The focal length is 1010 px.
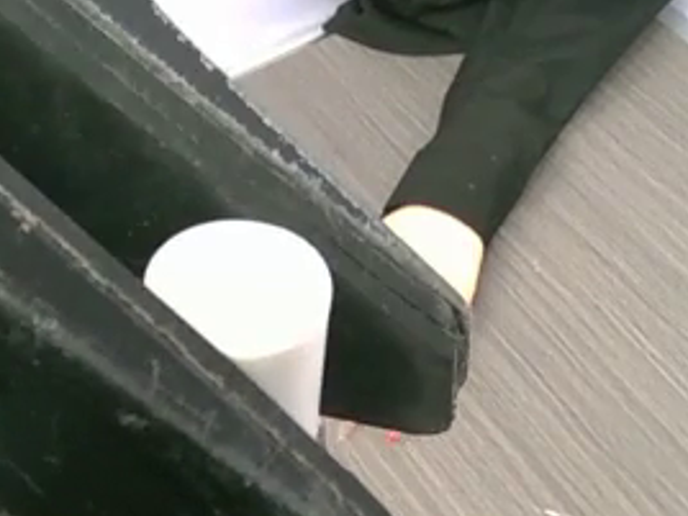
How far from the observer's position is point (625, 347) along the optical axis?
2.105 ft

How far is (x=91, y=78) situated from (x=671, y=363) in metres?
0.594

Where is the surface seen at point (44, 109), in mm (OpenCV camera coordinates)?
(-27, -13, 91)

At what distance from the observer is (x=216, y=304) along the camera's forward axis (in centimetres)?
8.2

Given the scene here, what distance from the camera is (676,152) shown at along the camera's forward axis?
0.744 metres

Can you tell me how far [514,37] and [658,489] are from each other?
13.90 inches

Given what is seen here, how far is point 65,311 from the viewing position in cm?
6.9

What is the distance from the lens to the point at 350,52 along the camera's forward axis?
2.710 ft

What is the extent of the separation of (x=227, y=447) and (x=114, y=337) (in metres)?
0.012

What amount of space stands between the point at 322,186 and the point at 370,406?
25 mm

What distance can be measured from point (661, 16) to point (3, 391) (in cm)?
83.4

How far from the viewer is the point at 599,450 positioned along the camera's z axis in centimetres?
59.7

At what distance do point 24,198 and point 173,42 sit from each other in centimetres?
2.7

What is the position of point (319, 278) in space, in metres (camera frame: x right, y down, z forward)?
(-0.002, 0.002, 0.084)

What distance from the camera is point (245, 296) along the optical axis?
0.082 metres

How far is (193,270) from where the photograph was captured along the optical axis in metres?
0.083

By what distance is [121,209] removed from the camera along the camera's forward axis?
97 millimetres

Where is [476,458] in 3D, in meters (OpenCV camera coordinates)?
(0.078, 0.119, 0.596)
